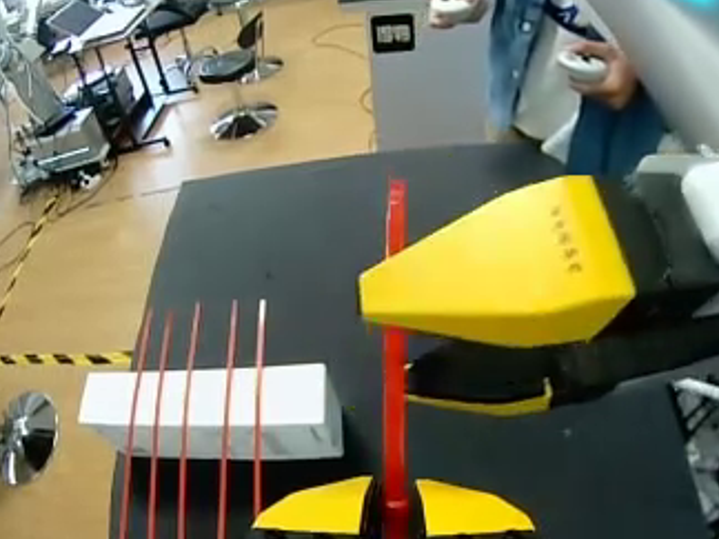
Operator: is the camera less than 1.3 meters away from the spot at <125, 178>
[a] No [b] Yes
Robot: [a]
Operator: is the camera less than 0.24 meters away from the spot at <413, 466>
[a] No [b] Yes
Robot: [a]
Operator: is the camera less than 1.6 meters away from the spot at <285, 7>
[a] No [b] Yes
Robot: [a]
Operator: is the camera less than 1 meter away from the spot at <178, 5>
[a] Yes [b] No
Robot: [b]
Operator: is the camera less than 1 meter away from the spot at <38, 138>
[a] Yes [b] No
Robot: [b]
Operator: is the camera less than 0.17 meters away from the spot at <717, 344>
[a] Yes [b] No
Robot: [a]
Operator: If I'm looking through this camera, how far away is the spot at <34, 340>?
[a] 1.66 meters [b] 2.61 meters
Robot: [a]
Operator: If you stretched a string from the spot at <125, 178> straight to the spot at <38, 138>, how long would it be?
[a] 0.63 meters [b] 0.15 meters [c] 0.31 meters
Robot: [a]
